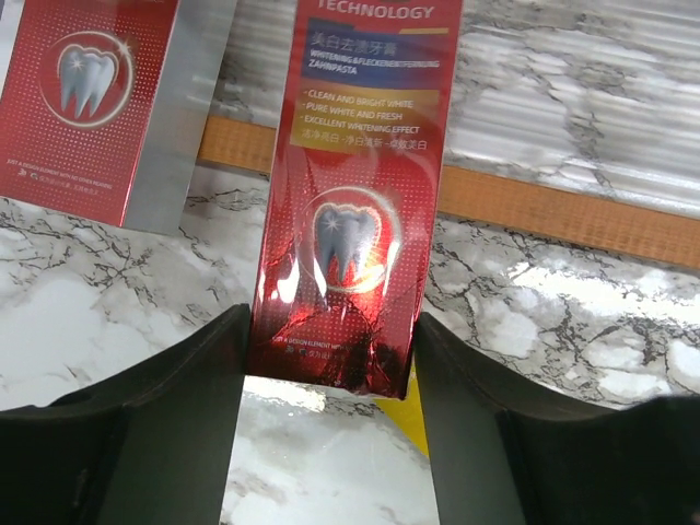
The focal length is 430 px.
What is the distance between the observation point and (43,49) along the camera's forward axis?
151mm

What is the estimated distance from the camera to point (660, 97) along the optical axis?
0.195m

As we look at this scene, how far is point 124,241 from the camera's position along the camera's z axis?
0.710 ft

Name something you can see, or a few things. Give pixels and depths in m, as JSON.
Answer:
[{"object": "red carton", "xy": [350, 164], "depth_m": 0.133}]

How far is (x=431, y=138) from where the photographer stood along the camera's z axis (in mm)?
132

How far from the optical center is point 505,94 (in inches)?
7.85

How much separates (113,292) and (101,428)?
0.177 m

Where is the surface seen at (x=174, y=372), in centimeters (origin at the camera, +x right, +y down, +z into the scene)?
(-3.8, 2.3, 9.2)

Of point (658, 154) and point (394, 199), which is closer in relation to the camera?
point (394, 199)

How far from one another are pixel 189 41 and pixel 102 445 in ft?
0.485

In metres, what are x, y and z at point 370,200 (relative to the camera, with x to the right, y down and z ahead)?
(0.005, -0.021, 0.133)

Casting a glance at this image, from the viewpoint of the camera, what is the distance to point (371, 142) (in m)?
0.133

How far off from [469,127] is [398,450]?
0.522 ft

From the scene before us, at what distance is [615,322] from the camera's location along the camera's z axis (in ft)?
0.657

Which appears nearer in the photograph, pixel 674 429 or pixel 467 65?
pixel 674 429

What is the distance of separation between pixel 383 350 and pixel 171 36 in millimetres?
130

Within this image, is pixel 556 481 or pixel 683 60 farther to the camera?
pixel 683 60

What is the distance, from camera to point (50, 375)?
221 millimetres
